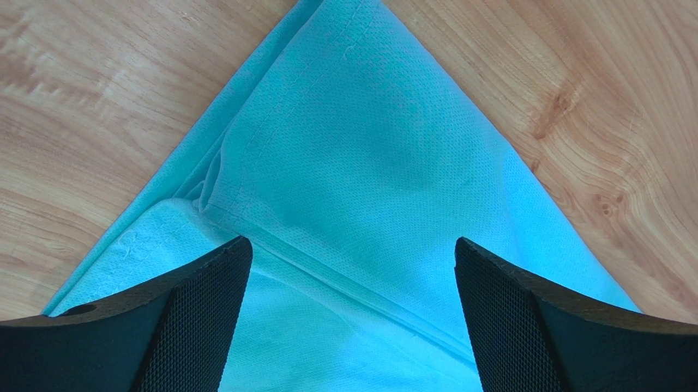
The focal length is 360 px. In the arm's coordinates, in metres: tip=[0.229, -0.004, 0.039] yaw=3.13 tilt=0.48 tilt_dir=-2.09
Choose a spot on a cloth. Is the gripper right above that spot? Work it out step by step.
Cloth: pixel (342, 161)
Going straight down, the gripper lands at: (336, 208)
Offset right in the image ≈ 0.004 m
Offset up in the image ≈ 0.025 m
Image right, in the arm's axes = (cos(yaw), sin(yaw)) = (cos(3.13), sin(3.13)) = (-1.000, 0.012)
Image up, in the arm's axes = (-sin(yaw), cos(yaw)) = (-0.012, -1.000)
Move = offset right * image right + offset up * image up = 0.004 * (-1.000, 0.012) + 0.025 * (-0.012, -1.000) = (-0.004, -0.025) m
Goal = tip + move = (0.229, -0.004) + (-0.004, -0.025) = (0.225, -0.029) m
Distance to move = sqrt((-0.004)^2 + (-0.025)^2) = 0.025 m
Lined up (within 0.02 m)? 0.025 >= 0.02, so no
